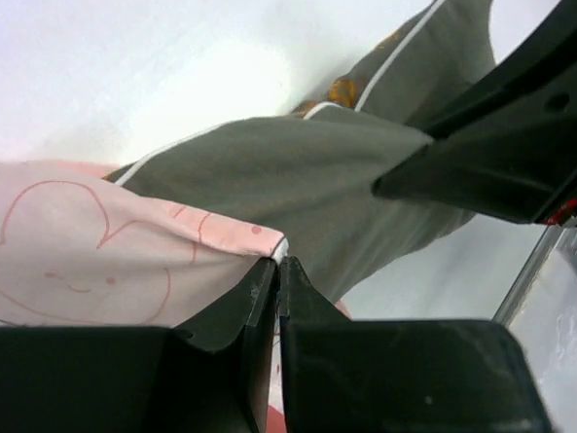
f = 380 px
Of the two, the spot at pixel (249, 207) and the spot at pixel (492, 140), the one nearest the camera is the spot at pixel (492, 140).
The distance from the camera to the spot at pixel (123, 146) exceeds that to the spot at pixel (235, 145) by 6.0 centimetres.
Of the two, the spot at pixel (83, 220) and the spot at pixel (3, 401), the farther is the spot at pixel (83, 220).
